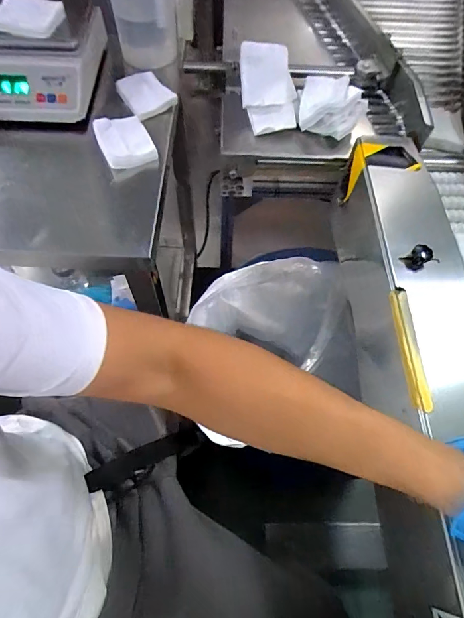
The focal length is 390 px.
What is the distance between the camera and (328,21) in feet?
2.776

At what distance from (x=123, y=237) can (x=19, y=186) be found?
190mm

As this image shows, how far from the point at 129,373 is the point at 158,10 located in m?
0.561

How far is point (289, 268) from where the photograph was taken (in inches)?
33.03

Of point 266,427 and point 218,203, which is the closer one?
point 266,427

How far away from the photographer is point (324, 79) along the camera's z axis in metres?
0.662

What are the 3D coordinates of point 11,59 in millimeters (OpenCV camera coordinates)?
(-307, -347, 550)

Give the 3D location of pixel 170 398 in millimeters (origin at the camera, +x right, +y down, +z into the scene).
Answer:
(-54, 78, 338)

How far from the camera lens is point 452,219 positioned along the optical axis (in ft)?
1.990

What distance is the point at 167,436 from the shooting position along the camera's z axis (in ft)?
2.158

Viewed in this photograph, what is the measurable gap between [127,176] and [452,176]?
0.524m

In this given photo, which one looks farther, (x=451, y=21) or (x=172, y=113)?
(x=451, y=21)

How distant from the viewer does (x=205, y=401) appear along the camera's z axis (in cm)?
33.2

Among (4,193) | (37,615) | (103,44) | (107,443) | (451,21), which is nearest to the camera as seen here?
(37,615)

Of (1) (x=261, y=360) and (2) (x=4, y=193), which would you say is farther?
(2) (x=4, y=193)

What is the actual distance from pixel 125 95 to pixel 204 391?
0.512 metres

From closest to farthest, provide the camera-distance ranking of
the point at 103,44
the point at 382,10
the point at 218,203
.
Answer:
the point at 103,44, the point at 382,10, the point at 218,203

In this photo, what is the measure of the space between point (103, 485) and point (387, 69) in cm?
84.0

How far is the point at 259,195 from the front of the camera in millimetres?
1111

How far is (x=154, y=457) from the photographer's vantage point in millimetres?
624

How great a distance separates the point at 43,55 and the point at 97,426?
1.817 ft

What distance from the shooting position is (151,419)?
66.6 centimetres

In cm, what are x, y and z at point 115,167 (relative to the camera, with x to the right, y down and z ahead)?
(-16.2, -19.7, 54.8)
